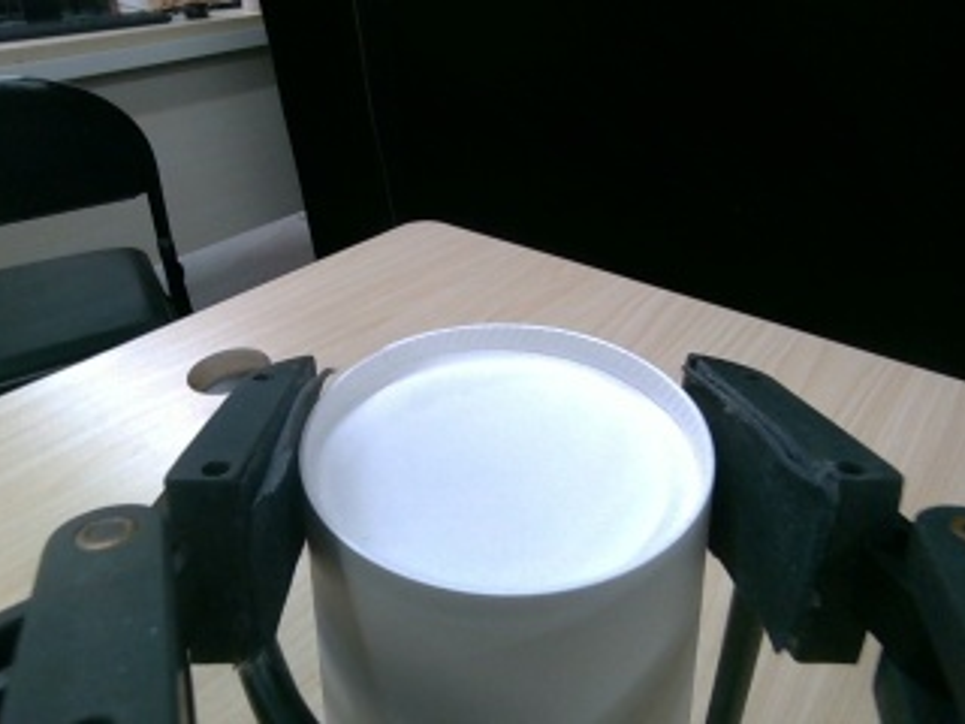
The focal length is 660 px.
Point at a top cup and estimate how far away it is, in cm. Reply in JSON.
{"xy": [505, 454], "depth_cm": 8.9}
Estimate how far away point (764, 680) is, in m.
0.22
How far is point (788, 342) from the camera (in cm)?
38.5
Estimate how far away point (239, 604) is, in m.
0.07
